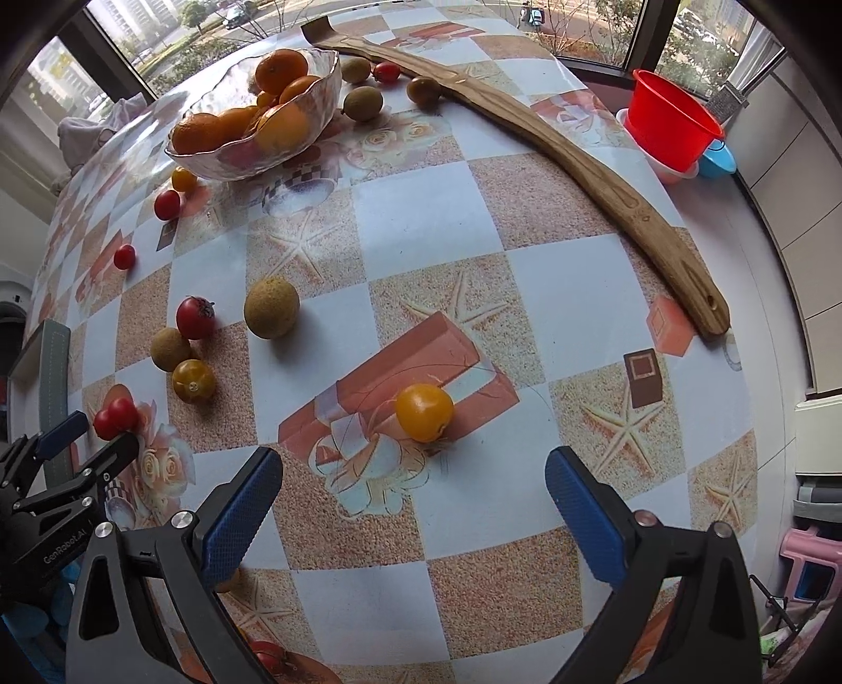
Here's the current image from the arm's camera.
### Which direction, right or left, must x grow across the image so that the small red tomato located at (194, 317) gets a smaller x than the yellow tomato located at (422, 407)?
right

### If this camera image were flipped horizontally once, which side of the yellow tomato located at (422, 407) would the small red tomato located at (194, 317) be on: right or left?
right

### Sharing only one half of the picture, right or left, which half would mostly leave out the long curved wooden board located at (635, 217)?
left

